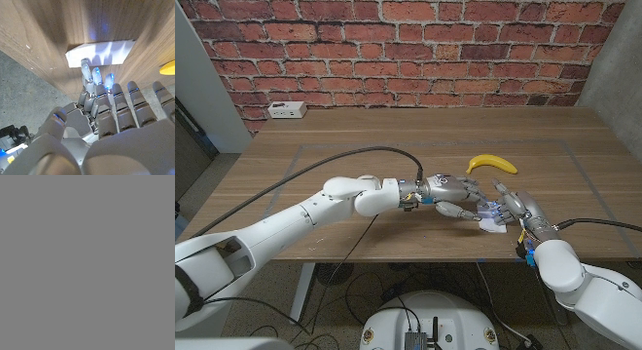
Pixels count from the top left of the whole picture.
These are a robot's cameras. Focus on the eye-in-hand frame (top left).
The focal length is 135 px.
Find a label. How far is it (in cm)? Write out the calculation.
Location: (99, 53)
Edges: (66, 57), (130, 51)
Size in the image = sqrt((130 - 66)^2 + (57 - 51)^2) = 64 px
Real size ≈ 11.2 cm
Depth = focal length * real size / size in the image = 135 * 11.2 / 64 = 23.6 cm
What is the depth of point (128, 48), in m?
0.23
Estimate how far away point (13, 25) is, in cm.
13.6
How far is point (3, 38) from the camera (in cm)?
15.3
